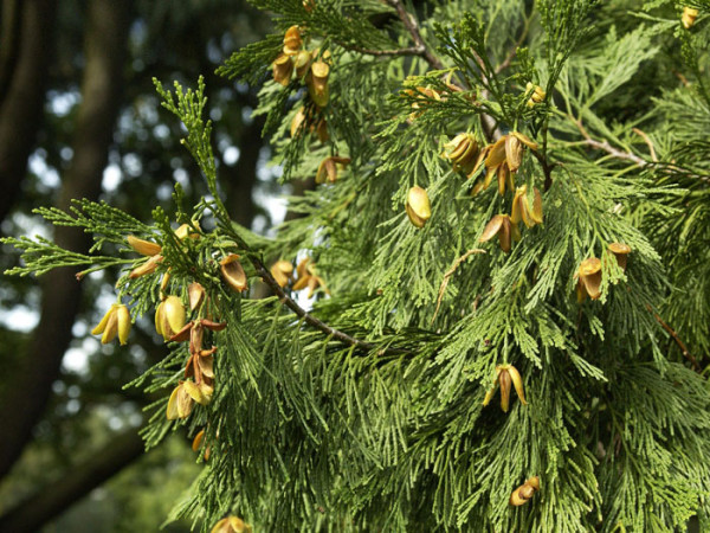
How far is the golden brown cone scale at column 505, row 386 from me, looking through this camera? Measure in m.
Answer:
0.472m
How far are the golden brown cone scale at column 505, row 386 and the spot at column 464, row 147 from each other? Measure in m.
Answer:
0.118m
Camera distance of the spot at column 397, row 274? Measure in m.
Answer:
0.511m
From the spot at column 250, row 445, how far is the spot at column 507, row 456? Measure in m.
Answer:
0.127m
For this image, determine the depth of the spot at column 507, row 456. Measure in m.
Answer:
0.489m
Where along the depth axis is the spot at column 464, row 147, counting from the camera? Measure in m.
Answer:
0.488m
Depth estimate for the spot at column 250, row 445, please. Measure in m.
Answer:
0.490m
